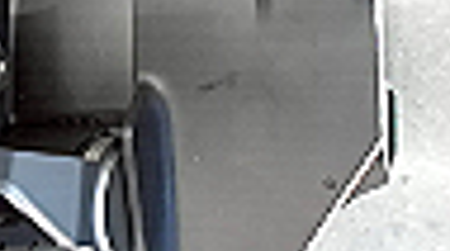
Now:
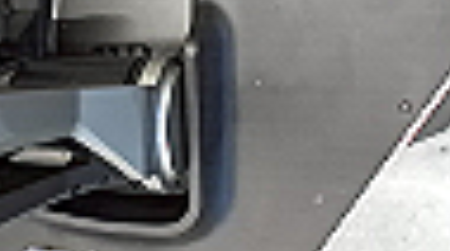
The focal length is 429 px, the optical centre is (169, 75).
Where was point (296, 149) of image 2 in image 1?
[233, 222]
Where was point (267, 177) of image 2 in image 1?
[209, 248]
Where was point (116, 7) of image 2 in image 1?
[68, 78]
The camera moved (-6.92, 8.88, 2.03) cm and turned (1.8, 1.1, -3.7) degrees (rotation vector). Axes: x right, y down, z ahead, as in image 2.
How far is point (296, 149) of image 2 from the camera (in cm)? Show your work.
Match in image 1: (233, 222)
Lens distortion: small
With the camera's turn undone = (233, 222) rotated by (-1.8, -1.1, 3.7) degrees = (215, 240)
Shift in y = 240 - 149 = 91 px
Pixels from centre = 240 - 75 = 165 px
Depth = (focal length · move down - pixels from centre · move ahead) / shift = (429 · 8.88 - 165 · 2.03) / 91 = (3809.52 - 334.95) / 91 = 3474.57 / 91 = 38.2 cm
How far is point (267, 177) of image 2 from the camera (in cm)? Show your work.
Match in image 1: (209, 248)
Lens distortion: small
With the camera's turn undone = (209, 248) rotated by (-1.8, -1.1, 3.7) degrees = (189, 266)
Shift in y = 266 - 177 = 89 px
Pixels from centre = 266 - 75 = 191 px
Depth = (focal length · move down - pixels from centre · move ahead) / shift = (429 · 8.88 - 191 · 2.03) / 89 = (3809.52 - 387.73) / 89 = 3421.79 / 89 = 38.4 cm
